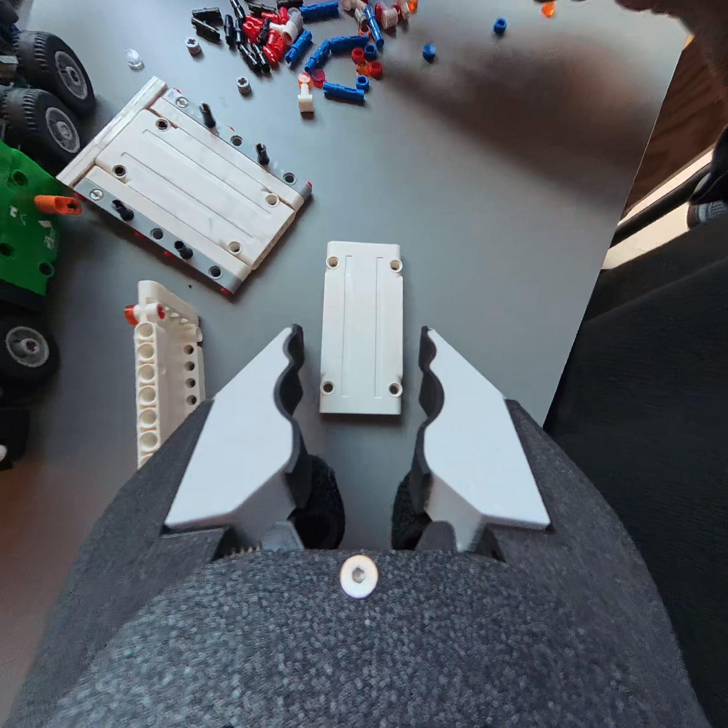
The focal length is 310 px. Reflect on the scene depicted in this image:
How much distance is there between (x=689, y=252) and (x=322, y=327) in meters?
0.199

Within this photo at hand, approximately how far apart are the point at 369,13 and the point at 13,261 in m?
0.235

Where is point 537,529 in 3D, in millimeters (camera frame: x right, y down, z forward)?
(34, 33, 61)

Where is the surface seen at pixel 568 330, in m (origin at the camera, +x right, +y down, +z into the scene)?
(0.112, -0.018, 0.168)

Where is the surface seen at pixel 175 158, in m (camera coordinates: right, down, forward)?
(-0.095, -0.103, 0.153)

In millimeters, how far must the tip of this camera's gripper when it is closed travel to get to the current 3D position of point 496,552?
110

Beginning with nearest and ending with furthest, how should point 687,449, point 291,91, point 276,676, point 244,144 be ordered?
point 276,676
point 687,449
point 244,144
point 291,91

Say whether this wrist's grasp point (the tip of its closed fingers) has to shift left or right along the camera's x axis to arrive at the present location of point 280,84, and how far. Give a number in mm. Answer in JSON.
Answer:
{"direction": "left", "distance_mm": 50}

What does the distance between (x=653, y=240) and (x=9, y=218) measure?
1360 mm

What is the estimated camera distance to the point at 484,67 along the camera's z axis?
0.193 meters

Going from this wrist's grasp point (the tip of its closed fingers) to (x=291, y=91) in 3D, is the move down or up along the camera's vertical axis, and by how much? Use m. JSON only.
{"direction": "up", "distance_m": 0.147}

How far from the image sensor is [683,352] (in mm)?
132

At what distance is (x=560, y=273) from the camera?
17.3cm

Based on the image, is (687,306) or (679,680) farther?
(687,306)

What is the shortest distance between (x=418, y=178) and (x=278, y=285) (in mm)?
102

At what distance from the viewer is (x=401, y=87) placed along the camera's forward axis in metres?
0.186

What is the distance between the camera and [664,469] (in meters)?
0.121

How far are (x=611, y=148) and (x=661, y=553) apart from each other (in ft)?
0.729

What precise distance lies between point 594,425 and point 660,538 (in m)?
0.049

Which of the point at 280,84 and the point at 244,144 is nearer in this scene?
the point at 244,144

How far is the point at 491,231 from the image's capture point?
17.5cm

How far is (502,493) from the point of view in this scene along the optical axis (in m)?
0.067

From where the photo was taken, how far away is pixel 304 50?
0.186 meters

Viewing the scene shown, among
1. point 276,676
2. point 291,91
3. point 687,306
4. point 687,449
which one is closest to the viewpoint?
point 276,676

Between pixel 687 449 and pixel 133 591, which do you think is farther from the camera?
pixel 687 449

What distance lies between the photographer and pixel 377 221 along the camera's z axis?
0.171 m

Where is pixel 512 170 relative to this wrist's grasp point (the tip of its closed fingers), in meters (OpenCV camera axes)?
(0.088, -0.101, 0.029)
